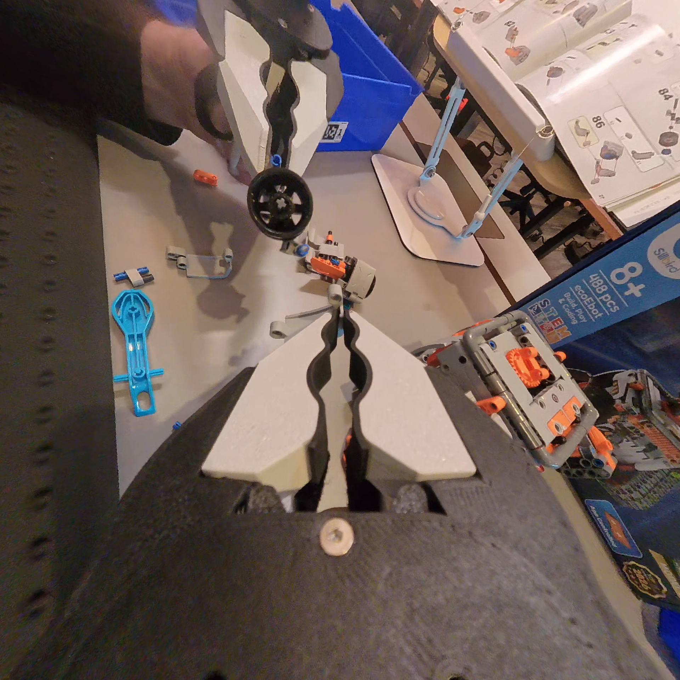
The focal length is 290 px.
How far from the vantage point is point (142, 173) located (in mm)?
284

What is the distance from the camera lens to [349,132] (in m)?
0.422

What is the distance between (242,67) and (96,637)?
0.720 feet

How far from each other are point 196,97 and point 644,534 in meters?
0.525

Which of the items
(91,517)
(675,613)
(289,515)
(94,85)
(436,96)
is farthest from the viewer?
(436,96)

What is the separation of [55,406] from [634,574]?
0.516m

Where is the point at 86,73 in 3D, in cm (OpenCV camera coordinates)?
(-21.0, -22.0, 23.6)

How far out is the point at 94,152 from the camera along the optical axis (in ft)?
0.852

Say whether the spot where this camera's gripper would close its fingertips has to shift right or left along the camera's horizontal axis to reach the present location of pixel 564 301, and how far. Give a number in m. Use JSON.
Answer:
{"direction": "right", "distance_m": 0.236}

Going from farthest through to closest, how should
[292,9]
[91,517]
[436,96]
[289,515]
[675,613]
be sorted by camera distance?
1. [436,96]
2. [675,613]
3. [292,9]
4. [91,517]
5. [289,515]

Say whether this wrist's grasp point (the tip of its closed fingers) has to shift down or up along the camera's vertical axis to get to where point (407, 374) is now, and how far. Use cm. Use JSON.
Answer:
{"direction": "down", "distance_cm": 2.6}

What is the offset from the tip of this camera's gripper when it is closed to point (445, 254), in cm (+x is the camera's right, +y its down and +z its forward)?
(16.0, -11.5, 28.2)

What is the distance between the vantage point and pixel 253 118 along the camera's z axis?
0.147 metres

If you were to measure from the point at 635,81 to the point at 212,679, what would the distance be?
47.1 centimetres

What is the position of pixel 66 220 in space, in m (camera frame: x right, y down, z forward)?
(-0.205, -0.089, 0.213)

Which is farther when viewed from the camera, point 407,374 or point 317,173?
point 317,173

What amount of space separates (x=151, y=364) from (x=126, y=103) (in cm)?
24.2

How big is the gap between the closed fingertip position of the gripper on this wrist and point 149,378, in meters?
0.143

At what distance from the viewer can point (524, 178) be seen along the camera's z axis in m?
2.548

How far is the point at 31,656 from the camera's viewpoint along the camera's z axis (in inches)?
4.78

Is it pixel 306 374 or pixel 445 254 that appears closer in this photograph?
pixel 306 374

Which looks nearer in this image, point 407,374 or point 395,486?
point 395,486

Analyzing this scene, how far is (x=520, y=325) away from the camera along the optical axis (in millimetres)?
222

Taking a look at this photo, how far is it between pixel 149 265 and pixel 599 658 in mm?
305

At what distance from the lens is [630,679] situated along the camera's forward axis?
0.039 m

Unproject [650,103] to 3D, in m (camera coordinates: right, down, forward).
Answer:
(0.285, -0.217, 0.262)

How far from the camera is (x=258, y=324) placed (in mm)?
261
